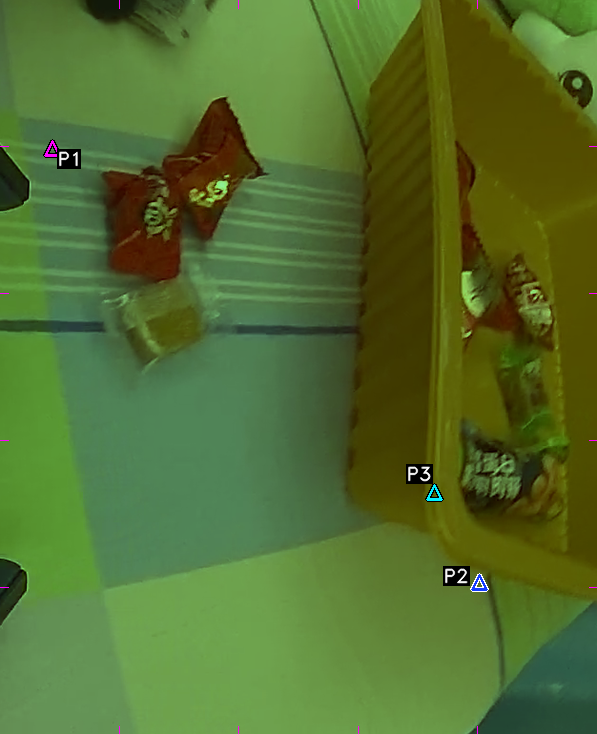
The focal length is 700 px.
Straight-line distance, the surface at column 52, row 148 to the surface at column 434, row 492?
It's about 6.2 inches.
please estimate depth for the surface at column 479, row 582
I'd say 11.7 inches.
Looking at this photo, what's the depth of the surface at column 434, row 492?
Roughly 7.2 inches.
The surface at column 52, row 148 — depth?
About 8.4 inches from the camera.
